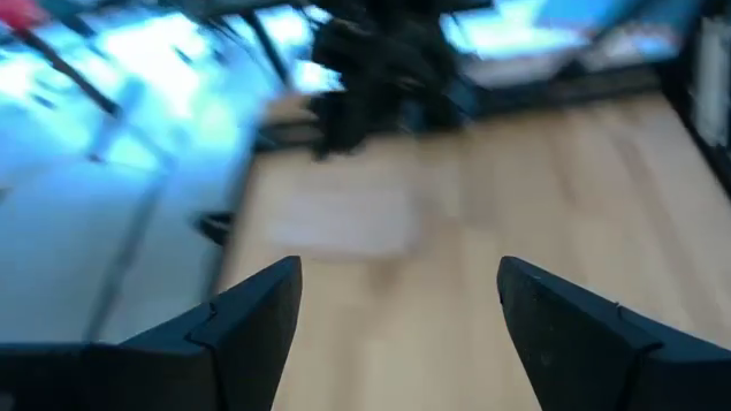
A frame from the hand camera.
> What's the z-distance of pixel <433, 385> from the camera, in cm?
approx. 43.7 cm
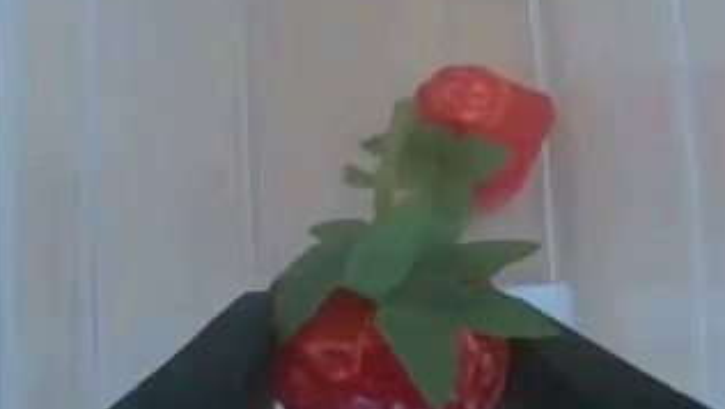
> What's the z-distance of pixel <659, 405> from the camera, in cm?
approx. 7.2 cm
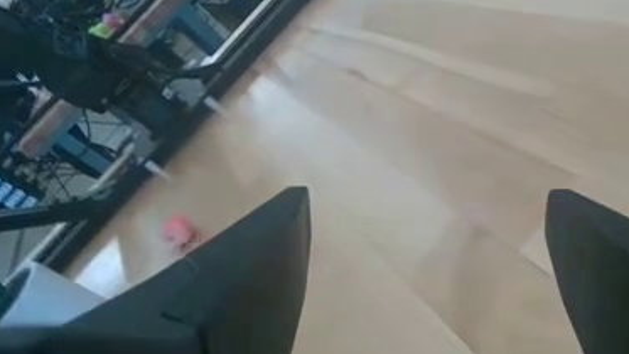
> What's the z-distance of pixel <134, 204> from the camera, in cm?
approx. 70.9 cm
